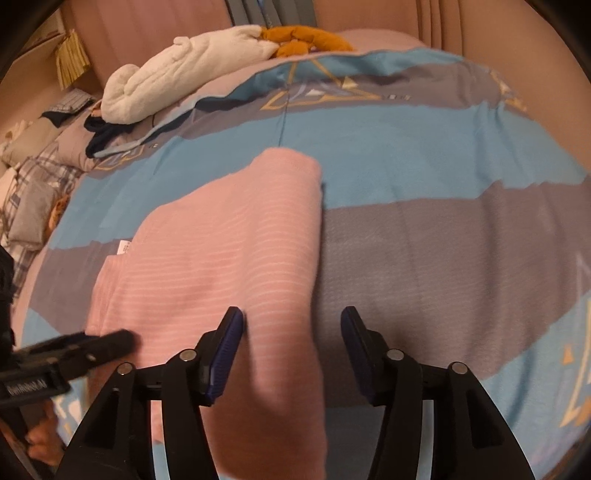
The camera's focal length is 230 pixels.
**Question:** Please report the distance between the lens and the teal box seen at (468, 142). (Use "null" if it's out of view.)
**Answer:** null

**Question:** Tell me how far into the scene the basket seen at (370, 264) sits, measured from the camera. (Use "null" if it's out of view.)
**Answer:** null

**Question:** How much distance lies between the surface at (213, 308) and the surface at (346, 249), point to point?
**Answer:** Approximately 11.0 centimeters

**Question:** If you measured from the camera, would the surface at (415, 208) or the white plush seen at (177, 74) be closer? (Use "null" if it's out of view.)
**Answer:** The surface at (415, 208)

